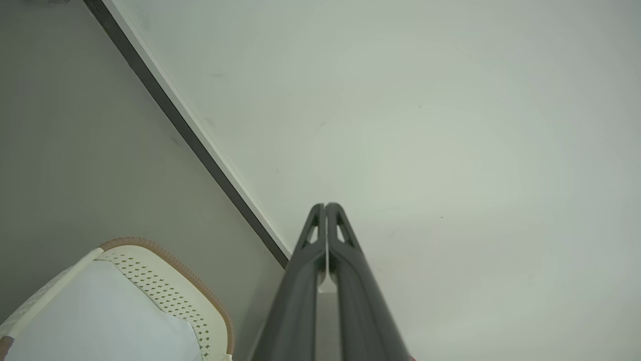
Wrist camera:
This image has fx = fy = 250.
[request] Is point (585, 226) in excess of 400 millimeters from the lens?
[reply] Yes.
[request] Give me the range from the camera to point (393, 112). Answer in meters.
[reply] Roughly 0.596 meters.
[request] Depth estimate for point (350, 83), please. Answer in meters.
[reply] Roughly 0.570 meters.
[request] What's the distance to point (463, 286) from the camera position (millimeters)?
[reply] Roughly 915 millimeters.
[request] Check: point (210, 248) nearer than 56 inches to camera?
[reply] Yes.
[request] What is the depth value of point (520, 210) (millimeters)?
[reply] Roughly 712 millimeters.
